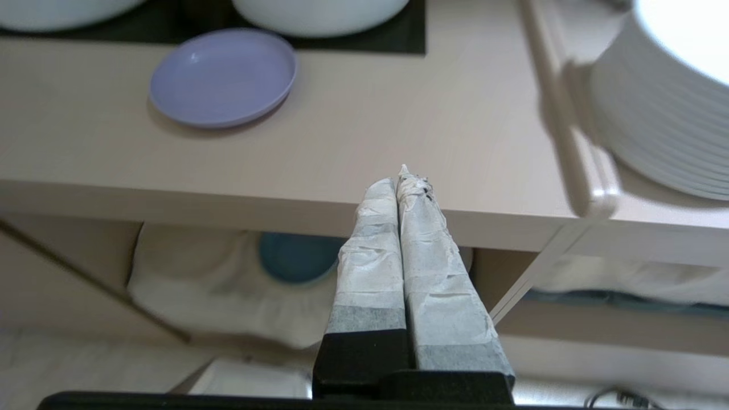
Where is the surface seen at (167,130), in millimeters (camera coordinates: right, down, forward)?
(-249, -94, 450)

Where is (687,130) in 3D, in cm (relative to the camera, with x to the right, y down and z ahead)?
(29.5, -7.0, 33.6)

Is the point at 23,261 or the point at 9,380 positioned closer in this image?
the point at 23,261

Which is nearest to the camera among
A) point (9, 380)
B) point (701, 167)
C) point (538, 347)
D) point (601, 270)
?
point (701, 167)

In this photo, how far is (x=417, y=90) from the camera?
480 millimetres

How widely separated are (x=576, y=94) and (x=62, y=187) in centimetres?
60.9

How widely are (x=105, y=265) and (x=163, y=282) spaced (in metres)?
0.116

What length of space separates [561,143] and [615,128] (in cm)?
5.3

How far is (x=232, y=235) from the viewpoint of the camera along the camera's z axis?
84.5 cm

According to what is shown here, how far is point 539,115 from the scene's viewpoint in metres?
0.453

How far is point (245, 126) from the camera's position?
1.482 feet

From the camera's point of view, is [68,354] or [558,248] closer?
[558,248]

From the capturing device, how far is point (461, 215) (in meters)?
0.389

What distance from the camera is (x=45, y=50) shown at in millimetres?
542

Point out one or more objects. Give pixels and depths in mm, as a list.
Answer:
- plate [224,77]: 498 mm

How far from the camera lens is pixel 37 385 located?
45.35 inches

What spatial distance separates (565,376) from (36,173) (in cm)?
113.7

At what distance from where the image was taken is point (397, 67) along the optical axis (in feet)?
1.657
